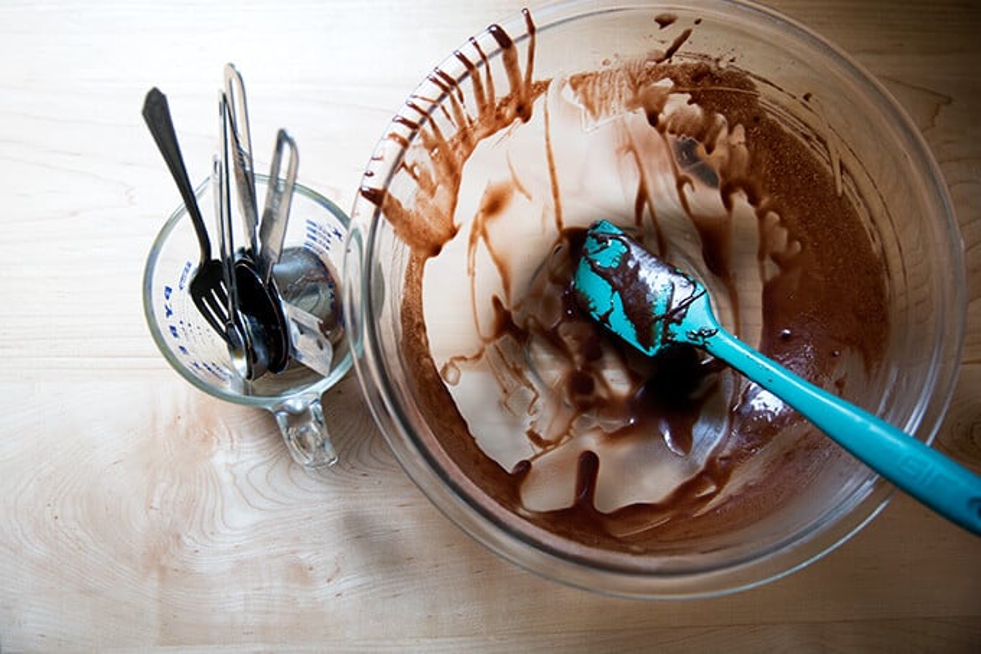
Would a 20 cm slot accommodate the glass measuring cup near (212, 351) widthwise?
Yep.

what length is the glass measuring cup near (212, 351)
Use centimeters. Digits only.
13.1

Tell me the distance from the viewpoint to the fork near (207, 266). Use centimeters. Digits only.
46.1

